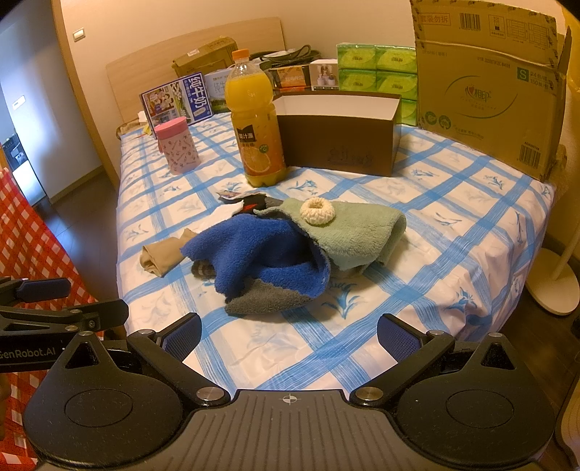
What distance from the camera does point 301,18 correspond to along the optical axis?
138.8cm

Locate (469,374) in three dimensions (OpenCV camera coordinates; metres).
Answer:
(0.052, 0.037, 0.060)

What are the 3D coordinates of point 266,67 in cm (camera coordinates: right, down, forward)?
(-9.8, -77.2, 95.9)

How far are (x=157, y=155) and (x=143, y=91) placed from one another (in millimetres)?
1064

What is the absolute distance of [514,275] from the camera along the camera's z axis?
0.353 m

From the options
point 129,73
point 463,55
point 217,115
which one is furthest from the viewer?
point 129,73

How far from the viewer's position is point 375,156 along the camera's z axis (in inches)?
18.57

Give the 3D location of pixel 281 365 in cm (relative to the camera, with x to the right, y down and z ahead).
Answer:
(-0.9, 11.7, 25.7)

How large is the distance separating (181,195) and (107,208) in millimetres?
1843

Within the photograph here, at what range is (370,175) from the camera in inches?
19.84

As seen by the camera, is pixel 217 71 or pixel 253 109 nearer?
pixel 253 109

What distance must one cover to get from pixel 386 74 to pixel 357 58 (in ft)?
0.349

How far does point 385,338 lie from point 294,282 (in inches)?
7.18

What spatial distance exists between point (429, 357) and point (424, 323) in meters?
0.222

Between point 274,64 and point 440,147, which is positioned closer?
point 440,147

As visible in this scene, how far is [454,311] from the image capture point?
0.270 metres

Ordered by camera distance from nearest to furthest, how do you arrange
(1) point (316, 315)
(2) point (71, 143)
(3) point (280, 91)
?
(1) point (316, 315) → (3) point (280, 91) → (2) point (71, 143)

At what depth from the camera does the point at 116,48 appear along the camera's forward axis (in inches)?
44.77

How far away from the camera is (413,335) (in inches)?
4.06

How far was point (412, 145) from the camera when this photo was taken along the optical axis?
58.1 centimetres

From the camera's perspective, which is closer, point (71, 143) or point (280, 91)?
point (280, 91)

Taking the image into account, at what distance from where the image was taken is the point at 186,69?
1332mm

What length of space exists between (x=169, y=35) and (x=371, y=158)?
181.0 cm
